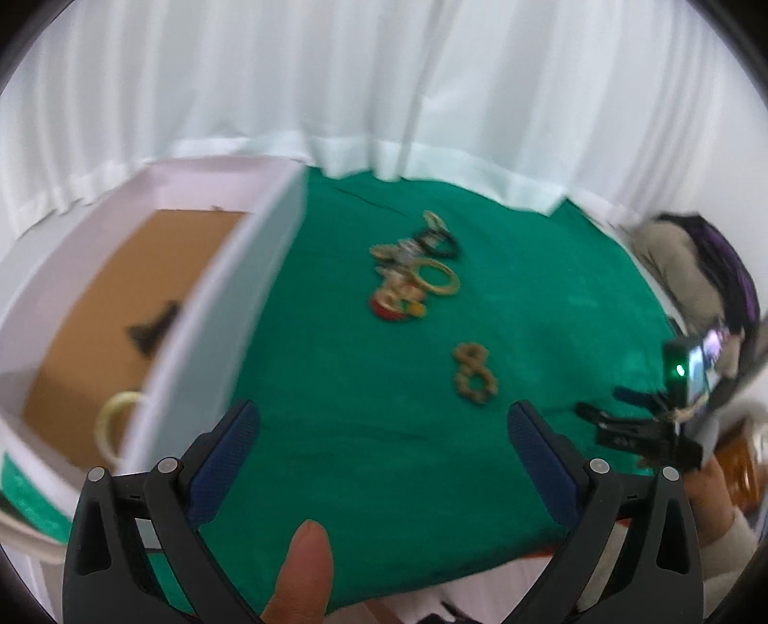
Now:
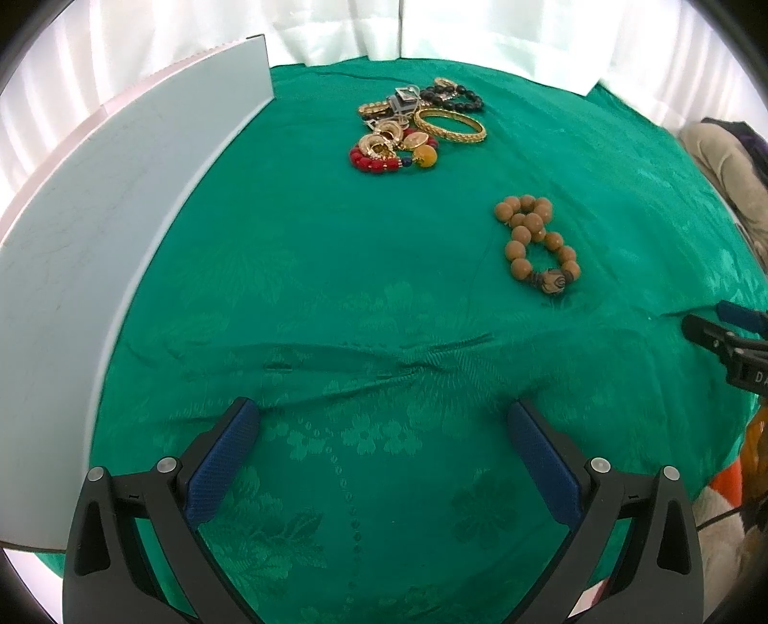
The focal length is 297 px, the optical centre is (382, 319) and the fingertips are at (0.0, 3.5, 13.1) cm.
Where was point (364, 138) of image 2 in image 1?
[377, 289]
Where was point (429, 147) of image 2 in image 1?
[419, 303]
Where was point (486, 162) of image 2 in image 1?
[454, 310]
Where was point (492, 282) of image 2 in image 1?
[444, 396]
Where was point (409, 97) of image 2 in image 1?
[408, 253]
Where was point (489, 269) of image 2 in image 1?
[444, 388]
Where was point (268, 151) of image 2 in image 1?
[310, 284]
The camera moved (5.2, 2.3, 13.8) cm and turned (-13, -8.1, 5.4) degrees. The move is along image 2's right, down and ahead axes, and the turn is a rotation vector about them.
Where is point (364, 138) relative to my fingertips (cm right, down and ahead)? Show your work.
In image 1: (377, 289)
Lens distortion: too large to triangulate
Depth: about 19.0 cm
Right of the camera: about -1.4 cm
Down from the camera: about -13.4 cm
Offset = (right, down, depth) - fingertips = (-1.4, -13.4, 19.0) - (0.0, 3.5, 13.1) = (-1.4, -16.9, 5.9) cm
Between the fingers? no
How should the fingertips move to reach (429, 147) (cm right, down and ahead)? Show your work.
In image 1: (419, 303)
Lens distortion: too large to triangulate
Depth: about 18.6 cm
Right of the camera: about 3.4 cm
Down from the camera: about -12.4 cm
Offset = (right, down, depth) - fingertips = (3.4, -12.4, 18.6) - (0.0, 3.5, 13.1) = (3.4, -15.9, 5.5) cm
Between the fingers? no
